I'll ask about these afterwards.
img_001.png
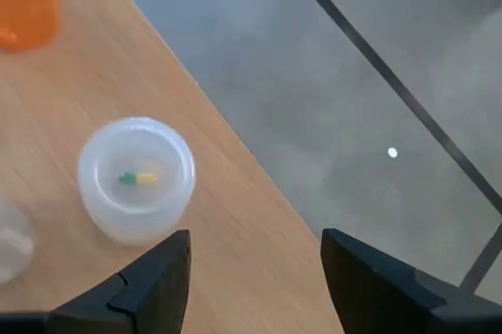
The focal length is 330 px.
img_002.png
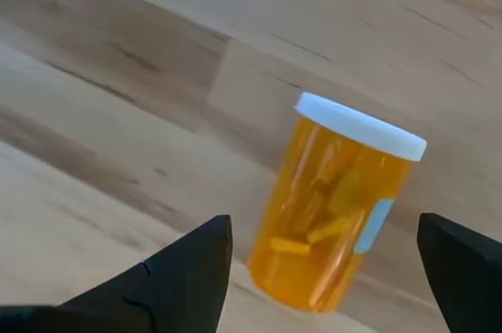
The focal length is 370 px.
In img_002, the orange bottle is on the right.
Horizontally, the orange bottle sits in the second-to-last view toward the left.
